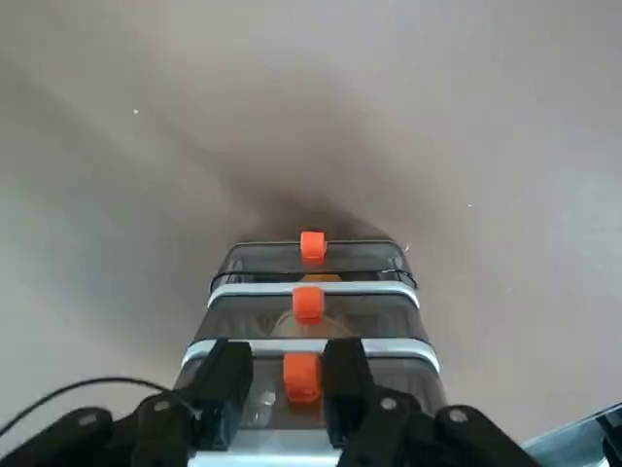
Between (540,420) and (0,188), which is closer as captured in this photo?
(0,188)

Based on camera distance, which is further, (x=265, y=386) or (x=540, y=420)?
(x=540, y=420)

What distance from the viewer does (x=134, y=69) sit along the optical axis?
0.224 m

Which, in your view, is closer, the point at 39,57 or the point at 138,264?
the point at 39,57

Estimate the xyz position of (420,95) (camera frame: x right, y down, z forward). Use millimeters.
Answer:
(64, -85, 224)

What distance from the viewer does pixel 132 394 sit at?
0.365 m

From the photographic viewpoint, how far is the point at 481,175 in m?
0.245

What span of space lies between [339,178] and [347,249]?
49 millimetres

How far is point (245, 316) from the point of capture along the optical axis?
0.700 feet

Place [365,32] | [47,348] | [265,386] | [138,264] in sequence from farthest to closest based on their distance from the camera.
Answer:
[47,348] > [138,264] > [365,32] > [265,386]

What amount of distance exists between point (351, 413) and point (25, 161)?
0.274 m

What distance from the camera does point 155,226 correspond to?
0.274 meters

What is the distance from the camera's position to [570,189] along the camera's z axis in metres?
0.247

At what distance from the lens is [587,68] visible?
213mm

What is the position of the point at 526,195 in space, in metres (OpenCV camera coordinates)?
(0.142, -0.028, 0.250)

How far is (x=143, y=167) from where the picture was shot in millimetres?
253

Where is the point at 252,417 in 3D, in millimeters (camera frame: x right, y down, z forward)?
(-26, 75, 155)

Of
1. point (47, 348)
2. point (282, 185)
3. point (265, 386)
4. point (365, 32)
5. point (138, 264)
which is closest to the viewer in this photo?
point (265, 386)

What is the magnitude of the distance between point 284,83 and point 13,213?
22.3 centimetres

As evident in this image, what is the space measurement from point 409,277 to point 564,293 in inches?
5.68

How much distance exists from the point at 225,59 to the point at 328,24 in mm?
62

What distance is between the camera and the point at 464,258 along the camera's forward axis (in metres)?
0.275

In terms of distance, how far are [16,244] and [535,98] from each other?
0.377 m
